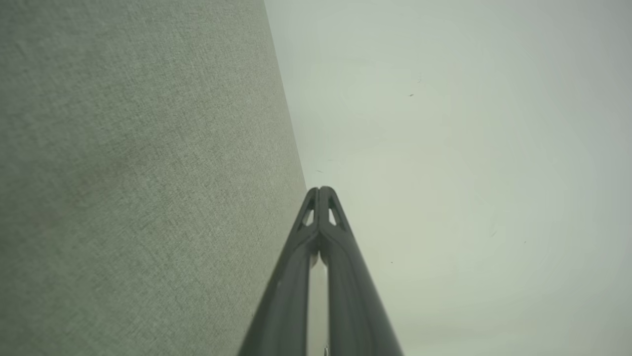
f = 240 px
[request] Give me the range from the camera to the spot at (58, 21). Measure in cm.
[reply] 10.7 cm
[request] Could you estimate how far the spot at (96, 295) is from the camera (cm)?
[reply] 12.0 cm
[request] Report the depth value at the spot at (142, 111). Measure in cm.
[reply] 15.0 cm
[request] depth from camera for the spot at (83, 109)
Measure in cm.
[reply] 11.8 cm
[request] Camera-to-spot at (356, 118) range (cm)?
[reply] 50.6 cm
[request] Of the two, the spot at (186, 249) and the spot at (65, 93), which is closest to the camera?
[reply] The spot at (65, 93)
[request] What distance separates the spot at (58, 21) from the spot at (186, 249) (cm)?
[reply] 15.0 cm
